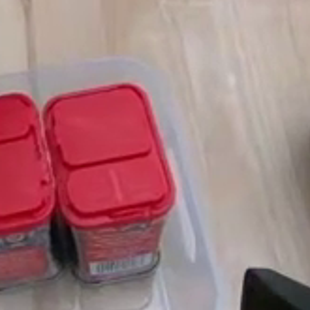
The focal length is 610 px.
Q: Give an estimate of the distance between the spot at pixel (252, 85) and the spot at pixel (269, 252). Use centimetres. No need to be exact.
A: 11 centimetres
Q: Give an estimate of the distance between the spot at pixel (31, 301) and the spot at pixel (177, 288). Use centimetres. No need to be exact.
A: 8 centimetres
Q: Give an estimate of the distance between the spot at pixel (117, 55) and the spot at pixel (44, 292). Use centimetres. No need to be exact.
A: 16 centimetres
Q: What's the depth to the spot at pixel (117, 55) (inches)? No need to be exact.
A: 15 inches
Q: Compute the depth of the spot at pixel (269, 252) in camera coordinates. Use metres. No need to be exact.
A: 0.33 metres
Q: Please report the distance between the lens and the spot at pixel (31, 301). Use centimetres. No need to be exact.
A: 31 centimetres
